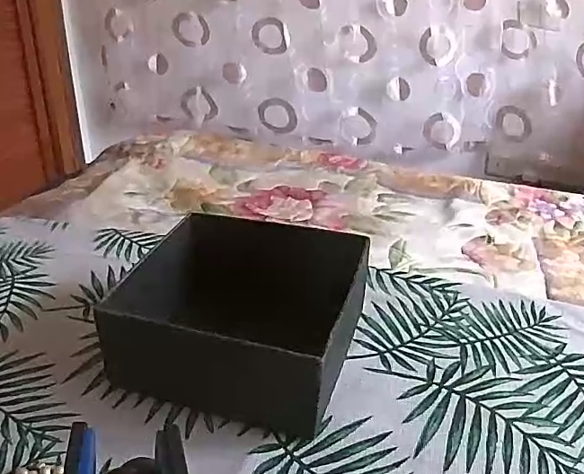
which one is more distant the spot at (x=156, y=221) or the spot at (x=143, y=13)

The spot at (x=143, y=13)

From this vantage point, how far off is the spot at (x=16, y=143), in metres?

1.28 meters

Which of the spot at (x=103, y=40) and the spot at (x=338, y=167) is at the greater distance from the camera?

The spot at (x=103, y=40)

The spot at (x=127, y=83) is how far from the camera, in metres?

2.29 meters

distance from camera to the spot at (x=110, y=356), in metres?

0.29 meters

